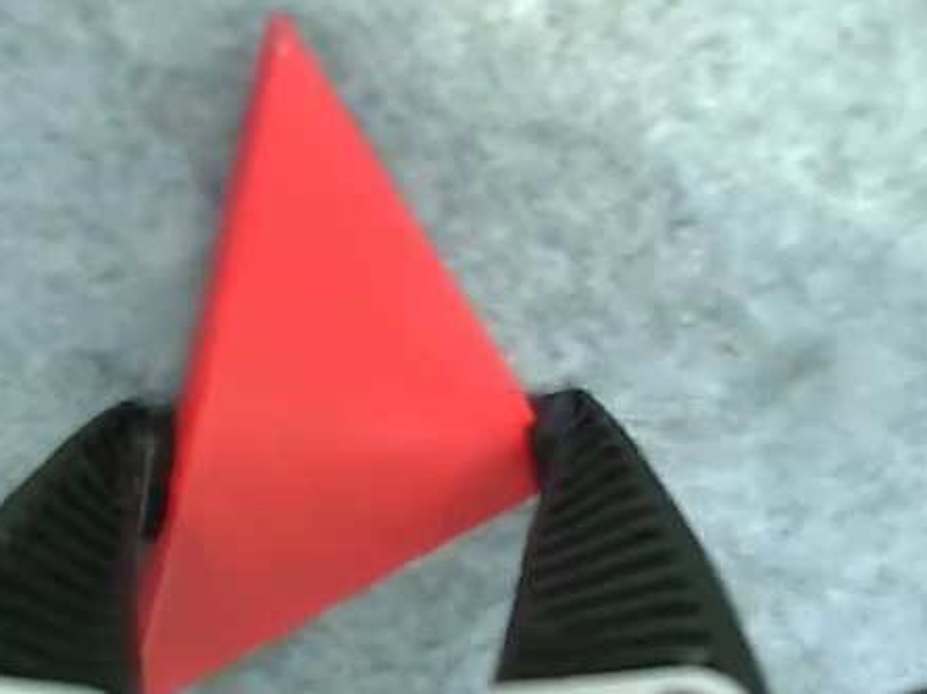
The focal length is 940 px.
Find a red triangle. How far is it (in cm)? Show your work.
Location: (359, 415)
Endpoints: (196, 354), (525, 429)
Size in pixels = sqrt((525 - 196)**2 + (429 - 354)**2) = 337 px
Physical size ~ 3.7 cm
Depth = focal length * physical size / size in pixels = 940 * 3.7 / 337 = 10.3 cm
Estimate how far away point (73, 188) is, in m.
0.096
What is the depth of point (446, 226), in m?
0.097
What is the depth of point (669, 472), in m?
0.110
